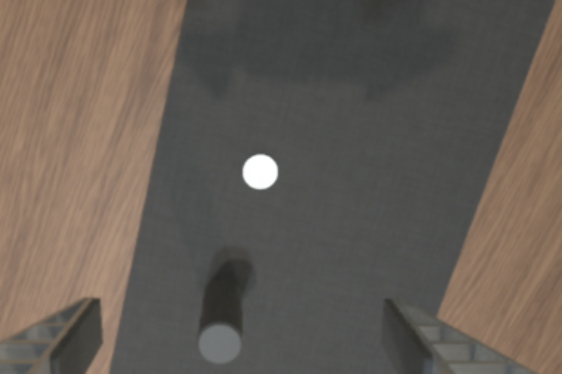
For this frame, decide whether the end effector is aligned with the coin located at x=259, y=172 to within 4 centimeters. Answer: Yes.
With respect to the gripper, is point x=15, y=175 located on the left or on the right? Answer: Left.
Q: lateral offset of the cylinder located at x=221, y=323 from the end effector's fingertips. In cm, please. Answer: 1.4 centimeters left.
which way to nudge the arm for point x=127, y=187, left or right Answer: Left.
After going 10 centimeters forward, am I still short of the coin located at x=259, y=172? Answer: Yes.
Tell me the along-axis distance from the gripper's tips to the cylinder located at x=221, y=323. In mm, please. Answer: 141 millimeters.
